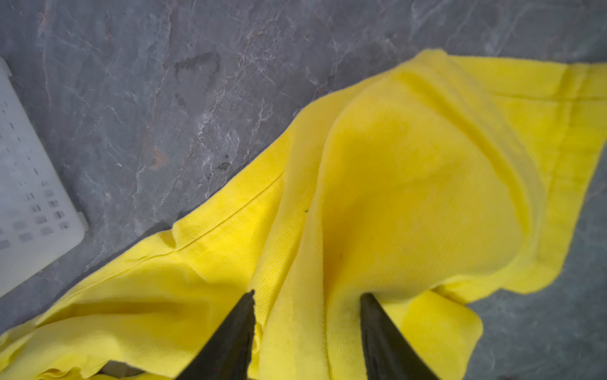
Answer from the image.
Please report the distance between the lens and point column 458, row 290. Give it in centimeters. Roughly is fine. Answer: 12 cm.
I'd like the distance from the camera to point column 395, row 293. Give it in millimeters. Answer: 85 mm.
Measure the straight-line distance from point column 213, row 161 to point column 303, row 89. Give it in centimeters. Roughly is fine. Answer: 9 cm.
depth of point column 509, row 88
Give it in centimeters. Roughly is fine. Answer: 11 cm.
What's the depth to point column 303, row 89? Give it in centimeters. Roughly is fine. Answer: 14 cm.
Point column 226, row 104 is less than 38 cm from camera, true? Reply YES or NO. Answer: YES.
